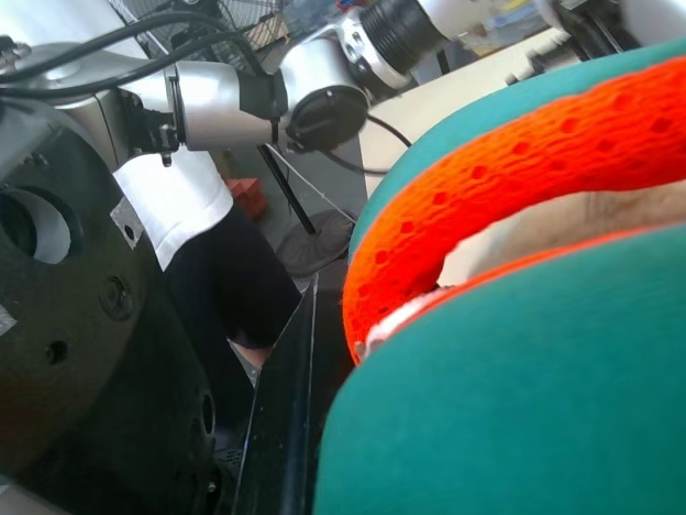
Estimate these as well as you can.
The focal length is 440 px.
Q1. Which object lies further away from the lens, pixel (277, 78) or pixel (431, 207)?
A) pixel (277, 78) B) pixel (431, 207)
A1. A

Q2. What's the distance to pixel (622, 311) from the camera position?
A2. 2in

Q3. Say the depth of pixel (654, 404).
A) 2in B) 4in
A3. A

Q4. Say how far pixel (120, 219) is from pixel (277, 78).
A) 6in B) 13in
A4. A

Q5. What distance separates pixel (581, 411) from the camera?
A5. 2in

Q6. What's the depth to pixel (120, 219)?
A) 9in B) 16in C) 5in D) 28in
A6. A

Q7. How far away does pixel (534, 295) sit from the point where this was shot?
A7. 2in

